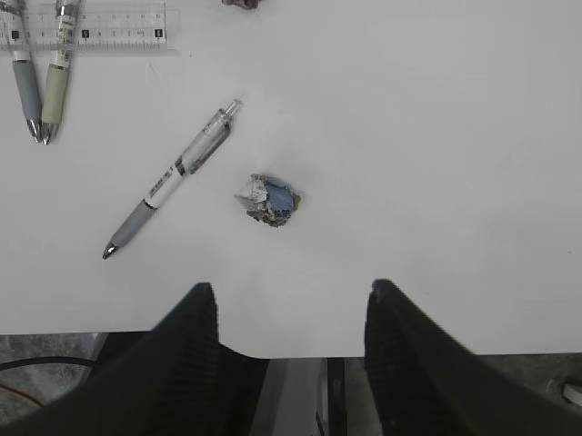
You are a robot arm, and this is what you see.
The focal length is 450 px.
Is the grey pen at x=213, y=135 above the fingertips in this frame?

yes

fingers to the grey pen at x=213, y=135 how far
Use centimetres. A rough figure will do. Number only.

20

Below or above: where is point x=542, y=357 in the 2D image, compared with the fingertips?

below

